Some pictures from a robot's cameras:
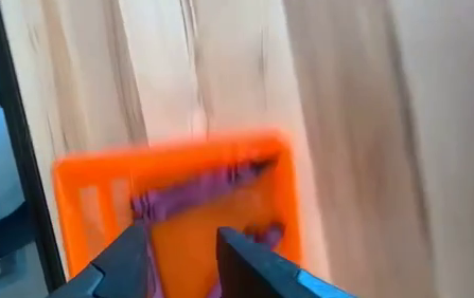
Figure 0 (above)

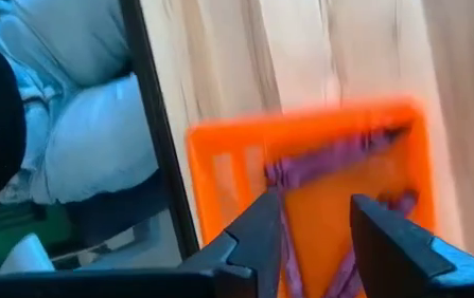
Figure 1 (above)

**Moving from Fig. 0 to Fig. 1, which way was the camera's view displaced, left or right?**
left

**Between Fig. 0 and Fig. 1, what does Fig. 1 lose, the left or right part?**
right

